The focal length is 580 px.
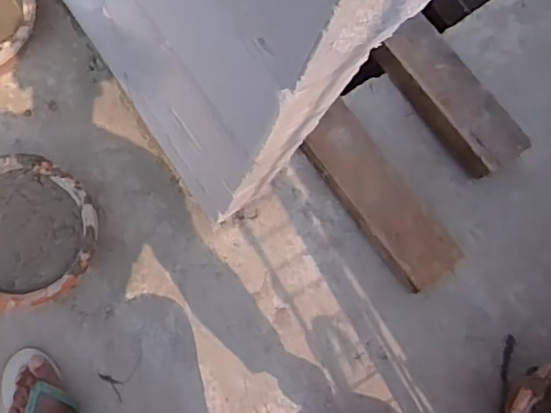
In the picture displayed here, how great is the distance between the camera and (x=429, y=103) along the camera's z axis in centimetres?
117.6

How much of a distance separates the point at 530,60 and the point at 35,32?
3.443 ft

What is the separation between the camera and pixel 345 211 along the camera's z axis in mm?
1175

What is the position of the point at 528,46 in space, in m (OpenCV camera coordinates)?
(0.543, -0.348, 1.301)

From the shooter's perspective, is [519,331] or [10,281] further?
[519,331]

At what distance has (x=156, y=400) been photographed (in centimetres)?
109.5

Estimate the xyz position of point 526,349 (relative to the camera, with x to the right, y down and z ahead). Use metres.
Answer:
(0.483, 0.274, 1.229)

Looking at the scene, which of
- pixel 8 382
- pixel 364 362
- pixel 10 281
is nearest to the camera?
pixel 10 281

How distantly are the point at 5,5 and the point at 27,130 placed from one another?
9.97 inches

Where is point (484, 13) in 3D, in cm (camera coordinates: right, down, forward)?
(46.9, -43.9, 134.1)

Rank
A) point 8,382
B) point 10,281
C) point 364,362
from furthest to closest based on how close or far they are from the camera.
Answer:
point 364,362, point 8,382, point 10,281

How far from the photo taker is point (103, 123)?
1158 mm

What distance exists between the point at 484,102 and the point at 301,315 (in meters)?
0.546

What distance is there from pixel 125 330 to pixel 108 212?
225 millimetres

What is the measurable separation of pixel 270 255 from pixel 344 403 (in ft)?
1.002

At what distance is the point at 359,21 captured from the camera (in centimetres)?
25.4

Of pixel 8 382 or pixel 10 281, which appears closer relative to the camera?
pixel 10 281

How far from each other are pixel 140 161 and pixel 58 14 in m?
0.348

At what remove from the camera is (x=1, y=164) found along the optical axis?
95.9 centimetres

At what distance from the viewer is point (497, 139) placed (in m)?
1.176

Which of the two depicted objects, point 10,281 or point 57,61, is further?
point 57,61

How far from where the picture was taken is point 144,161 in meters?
1.156

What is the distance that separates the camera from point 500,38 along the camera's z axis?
1299 mm
